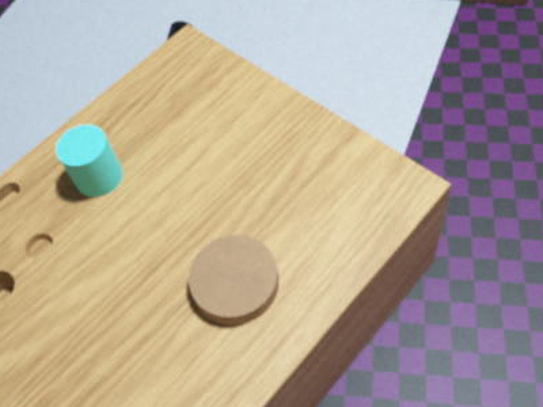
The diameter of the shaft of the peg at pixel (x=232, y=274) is 34 mm.
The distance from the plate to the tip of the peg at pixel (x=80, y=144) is 25 mm.
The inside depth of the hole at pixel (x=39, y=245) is 4 mm.
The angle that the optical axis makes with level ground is 59 deg.
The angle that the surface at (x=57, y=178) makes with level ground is 0 deg.
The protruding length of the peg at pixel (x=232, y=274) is 8 mm.
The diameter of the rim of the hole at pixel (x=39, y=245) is 12 mm.
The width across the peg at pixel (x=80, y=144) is 21 mm.
